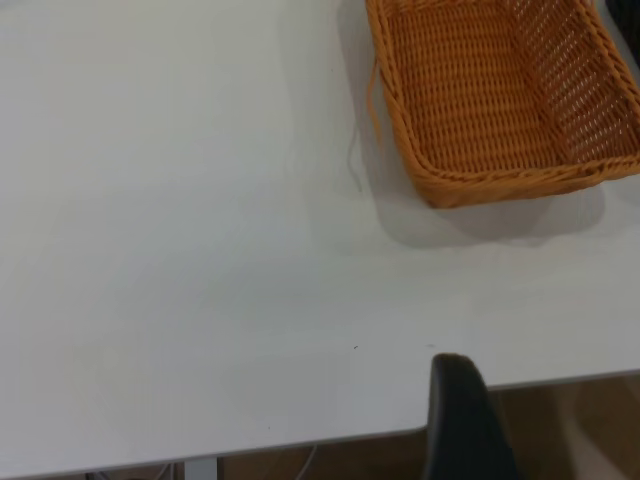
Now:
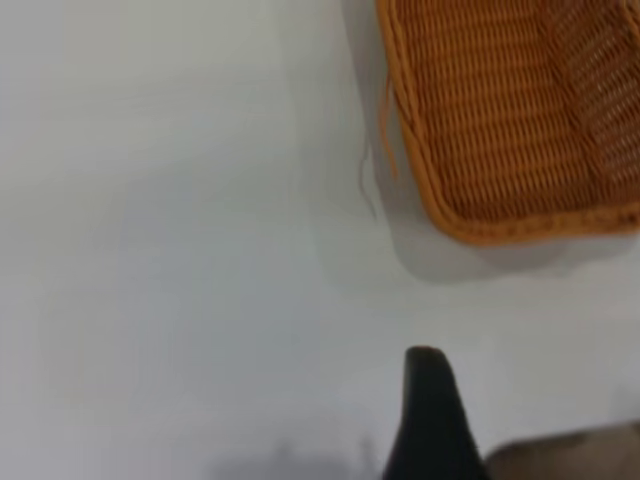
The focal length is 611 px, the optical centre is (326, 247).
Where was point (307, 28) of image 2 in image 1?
[306, 36]
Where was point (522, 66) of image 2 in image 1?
[496, 71]
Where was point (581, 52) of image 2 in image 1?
[548, 58]
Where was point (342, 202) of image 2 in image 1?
[332, 176]
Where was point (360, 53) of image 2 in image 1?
[352, 57]
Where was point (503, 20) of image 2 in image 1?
[479, 34]
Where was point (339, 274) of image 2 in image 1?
[327, 236]
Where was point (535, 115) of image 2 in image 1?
[508, 110]
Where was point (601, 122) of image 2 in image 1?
[567, 114]
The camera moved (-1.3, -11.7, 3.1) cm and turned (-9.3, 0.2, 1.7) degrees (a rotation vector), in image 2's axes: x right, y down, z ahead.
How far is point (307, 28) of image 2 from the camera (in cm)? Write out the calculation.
Match in image 1: (306, 36)
Lens distortion: small
Without the rotation = (306, 36) rotated by (9.3, -0.2, -1.7) degrees = (294, -82)
Disparity in y = -82 − 28 = -110 px
Pixels from centre = -82 − 247 = -329 px
Depth = (focal length × move down − pixels from centre × move ahead) / disparity = (611 × (-11.7) − (-329) × 3.1) / (-110) = (-7148.7 − (-1019.9)) / (-110) = -6128.8 / (-110) = 55.7 cm
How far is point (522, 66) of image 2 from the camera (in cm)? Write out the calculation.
Match in image 1: (496, 71)
Lens distortion: small
Without the rotation = (496, 71) rotated by (9.3, -0.2, -1.7) degrees = (497, -48)
Disparity in y = -48 − 66 = -114 px
Pixels from centre = -48 − 247 = -295 px
Depth = (focal length × move down − pixels from centre × move ahead) / disparity = (611 × (-11.7) − (-295) × 3.1) / (-114) = (-7148.7 − (-914.5)) / (-114) = -6234.2 / (-114) = 54.7 cm
